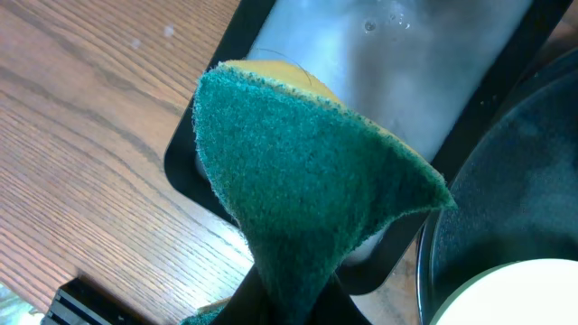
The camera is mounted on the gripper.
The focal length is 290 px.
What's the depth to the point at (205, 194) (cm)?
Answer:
24.0
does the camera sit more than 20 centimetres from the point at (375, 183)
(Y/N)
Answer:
N
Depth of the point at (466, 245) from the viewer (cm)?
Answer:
23.1
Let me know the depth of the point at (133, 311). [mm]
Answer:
286
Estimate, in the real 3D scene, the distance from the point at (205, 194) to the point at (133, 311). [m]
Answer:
0.155
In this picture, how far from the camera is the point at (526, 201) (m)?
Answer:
0.223
